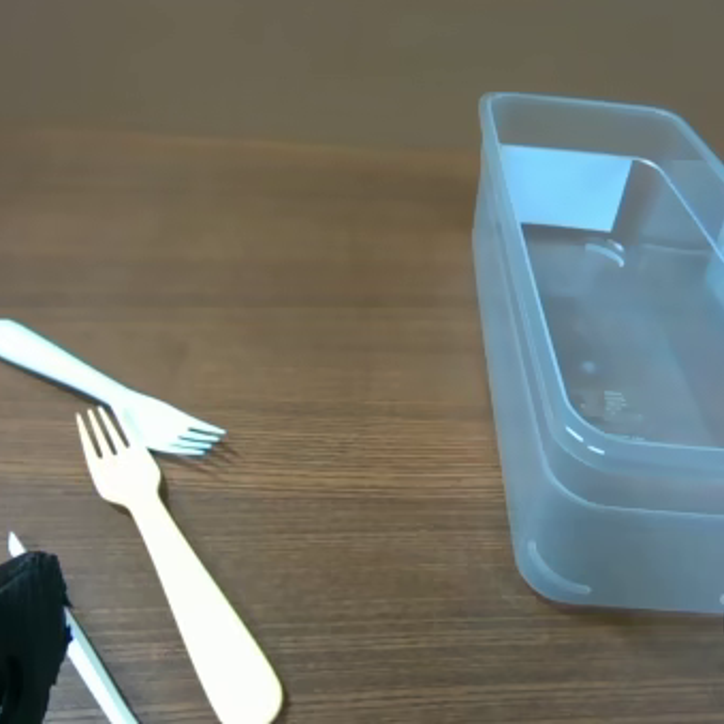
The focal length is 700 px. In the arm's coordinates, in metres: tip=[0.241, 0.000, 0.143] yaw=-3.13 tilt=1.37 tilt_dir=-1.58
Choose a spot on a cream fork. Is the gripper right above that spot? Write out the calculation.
Cream fork: at (197, 599)
Where the gripper would land: below the picture
Offset right in the picture ≈ -0.060 m
Offset up in the picture ≈ 0.090 m
Picture right, in the arm's axes = (cos(yaw), sin(yaw)) = (cos(-3.13), sin(-3.13)) = (-1.000, -0.012)
Picture up, in the arm's axes = (-sin(yaw), cos(yaw)) = (0.012, -1.000)
Move = offset right × picture right + offset up × picture up = -0.060 × (-1.000, -0.012) + 0.090 × (0.012, -1.000) = (0.061, -0.089) m
Goal = tip + move = (0.241, 0.000) + (0.061, -0.089) = (0.302, -0.089) m
Distance to move = √(0.061² + (-0.089)²) = 0.108 m
Lined up (within 0.02 m)? 0.108 ≥ 0.02, so no
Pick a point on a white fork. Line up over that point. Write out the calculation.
White fork: at (90, 372)
Where the gripper would land: below the picture
Offset right in the picture ≈ -0.141 m
Offset up in the picture ≈ 0.208 m
Picture right, in the arm's axes = (cos(yaw), sin(yaw)) = (cos(-3.13), sin(-3.13)) = (-1.000, -0.012)
Picture up, in the arm's axes = (-sin(yaw), cos(yaw)) = (0.012, -1.000)
Move = offset right × picture right + offset up × picture up = -0.141 × (-1.000, -0.012) + 0.208 × (0.012, -1.000) = (0.143, -0.206) m
Goal = tip + move = (0.241, 0.000) + (0.143, -0.206) = (0.384, -0.206) m
Distance to move = √(0.143² + (-0.206)²) = 0.251 m
Already lined up (within 0.02 m)? 0.251 ≥ 0.02, so no
